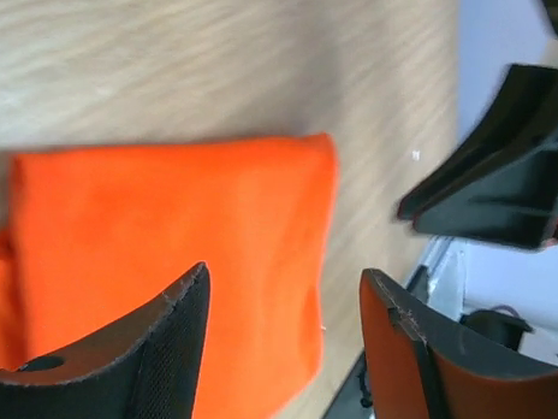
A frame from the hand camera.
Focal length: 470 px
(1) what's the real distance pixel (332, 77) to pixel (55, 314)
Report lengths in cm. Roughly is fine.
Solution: 27
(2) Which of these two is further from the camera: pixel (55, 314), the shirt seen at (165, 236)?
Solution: shirt seen at (165, 236)
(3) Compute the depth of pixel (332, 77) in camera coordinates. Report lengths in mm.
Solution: 370
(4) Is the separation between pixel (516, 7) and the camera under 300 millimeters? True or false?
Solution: False.
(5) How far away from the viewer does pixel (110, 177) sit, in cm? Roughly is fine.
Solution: 21
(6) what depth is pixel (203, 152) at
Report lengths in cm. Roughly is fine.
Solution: 25
